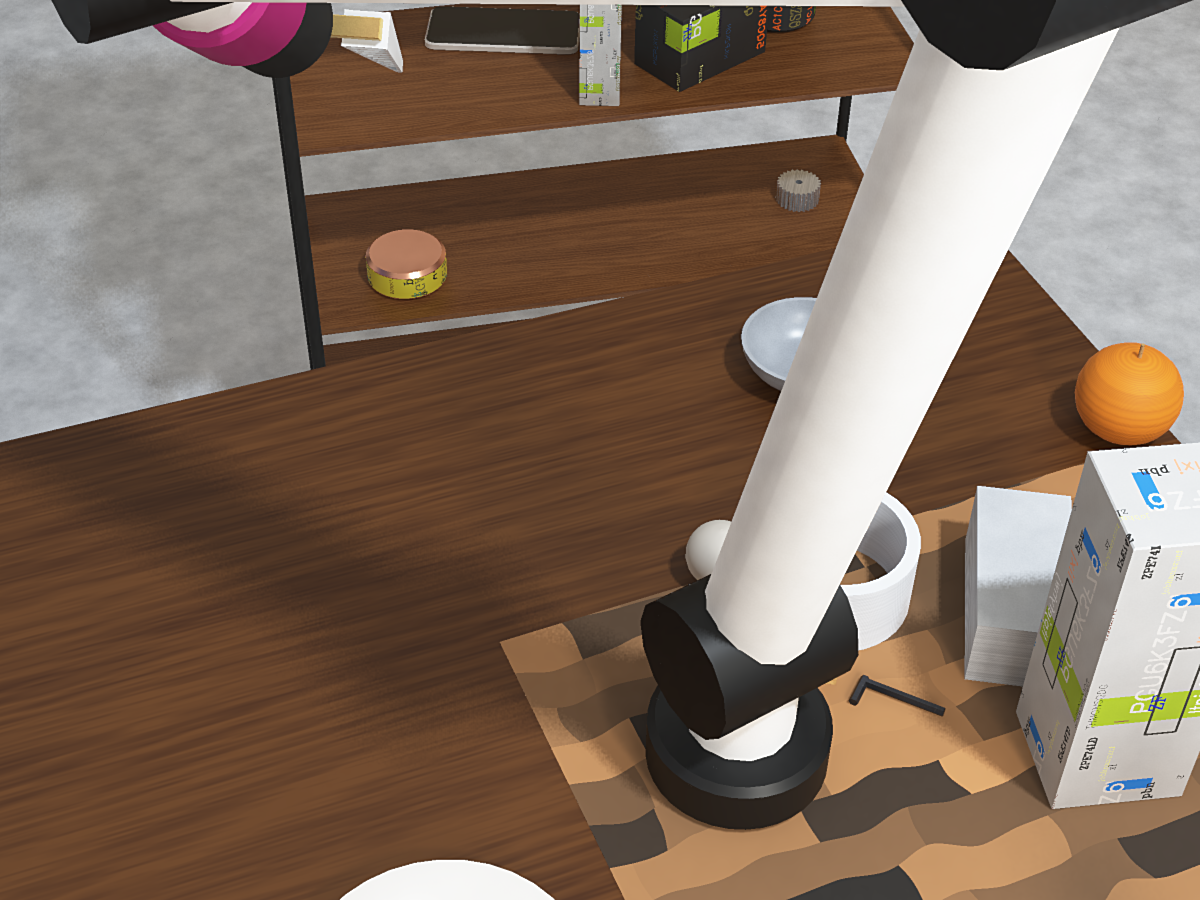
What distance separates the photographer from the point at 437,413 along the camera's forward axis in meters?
1.151

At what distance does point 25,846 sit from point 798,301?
0.592 meters

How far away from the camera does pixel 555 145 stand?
2.909m

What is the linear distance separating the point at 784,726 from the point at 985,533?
189 mm

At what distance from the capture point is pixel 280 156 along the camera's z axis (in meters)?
2.878

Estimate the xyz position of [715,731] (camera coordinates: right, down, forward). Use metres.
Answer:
(0.056, 0.136, 0.866)

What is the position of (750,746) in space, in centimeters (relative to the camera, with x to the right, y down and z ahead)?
(7.6, 14.9, 90.5)

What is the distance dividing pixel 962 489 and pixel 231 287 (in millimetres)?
1728

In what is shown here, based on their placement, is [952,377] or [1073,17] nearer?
[1073,17]

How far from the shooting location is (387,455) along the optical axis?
112.3 centimetres

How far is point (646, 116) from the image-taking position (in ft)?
5.803

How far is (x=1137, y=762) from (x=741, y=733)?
8.06 inches

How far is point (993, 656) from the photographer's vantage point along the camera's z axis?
0.981 m

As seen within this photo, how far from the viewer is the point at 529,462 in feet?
3.673

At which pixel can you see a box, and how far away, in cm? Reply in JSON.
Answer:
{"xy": [1121, 635], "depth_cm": 84.1}

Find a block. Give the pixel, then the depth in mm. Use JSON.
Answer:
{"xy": [1009, 578], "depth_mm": 991}

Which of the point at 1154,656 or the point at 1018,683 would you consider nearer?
the point at 1154,656

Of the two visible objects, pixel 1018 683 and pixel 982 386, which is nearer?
pixel 1018 683

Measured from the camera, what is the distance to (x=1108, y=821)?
0.931 metres
